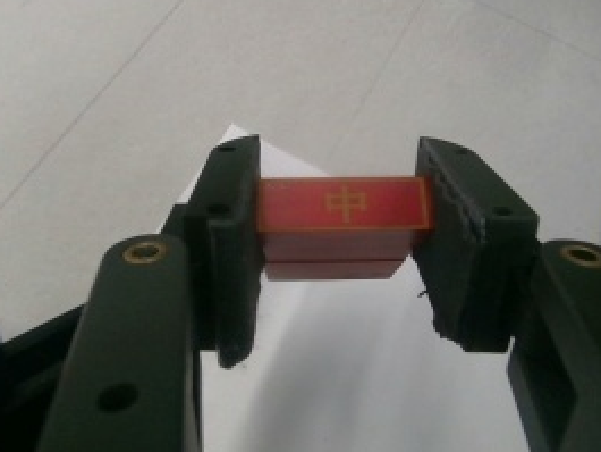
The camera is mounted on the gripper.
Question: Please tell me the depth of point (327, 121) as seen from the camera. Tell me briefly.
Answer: Depth: 0.197 m.

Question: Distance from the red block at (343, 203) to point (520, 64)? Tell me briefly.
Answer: 0.176 m

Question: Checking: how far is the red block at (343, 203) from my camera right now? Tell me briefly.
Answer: Its depth is about 0.084 m.

